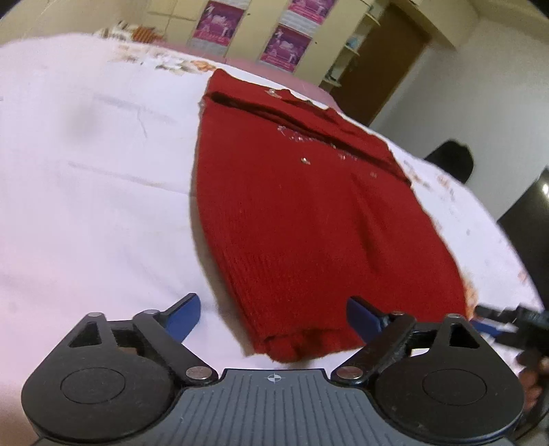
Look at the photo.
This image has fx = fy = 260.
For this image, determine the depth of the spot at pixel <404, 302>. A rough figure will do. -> 22 centimeters.
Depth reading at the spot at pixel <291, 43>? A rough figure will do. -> 209 centimeters.
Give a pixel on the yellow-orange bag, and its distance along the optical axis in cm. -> Yellow-orange bag not visible.
